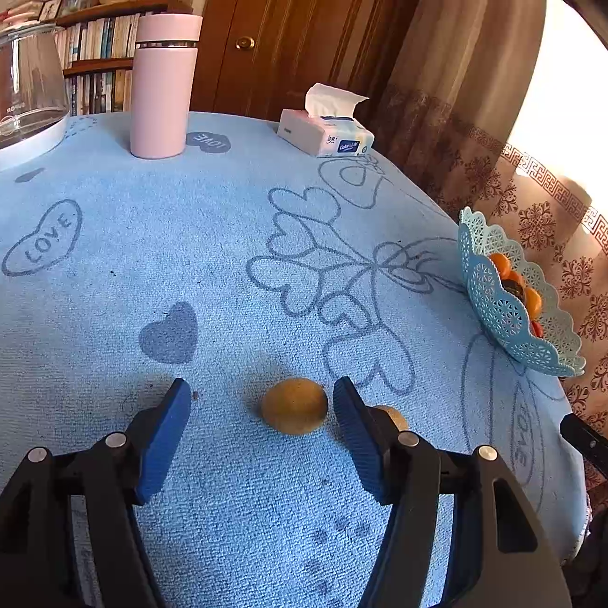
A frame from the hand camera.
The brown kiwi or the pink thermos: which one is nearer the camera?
brown kiwi
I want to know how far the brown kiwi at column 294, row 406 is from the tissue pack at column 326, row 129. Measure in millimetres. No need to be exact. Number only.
348
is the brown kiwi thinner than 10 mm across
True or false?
False.
